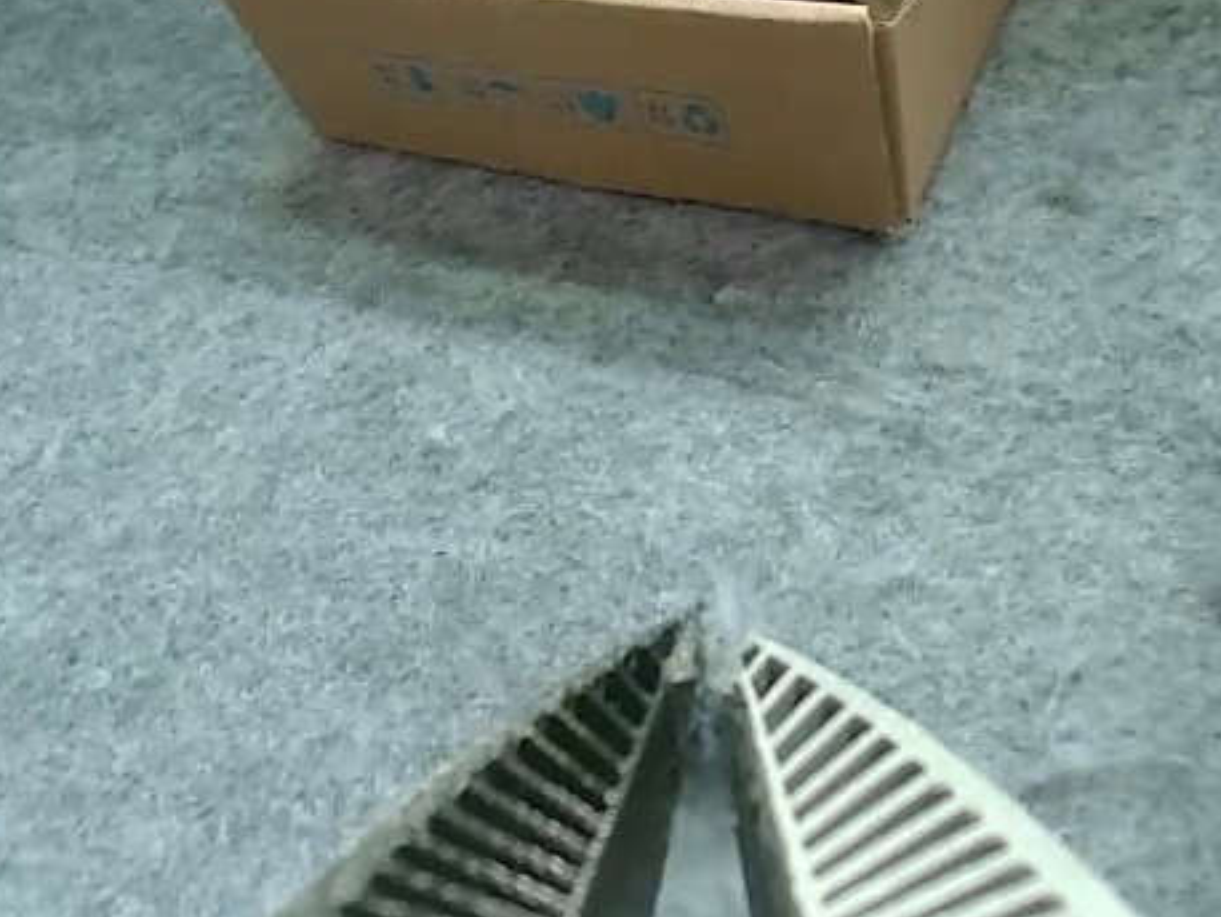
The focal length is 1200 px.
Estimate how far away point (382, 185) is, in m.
0.278
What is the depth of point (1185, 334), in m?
0.213
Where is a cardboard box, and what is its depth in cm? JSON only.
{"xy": [683, 94], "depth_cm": 22.5}
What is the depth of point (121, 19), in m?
0.338
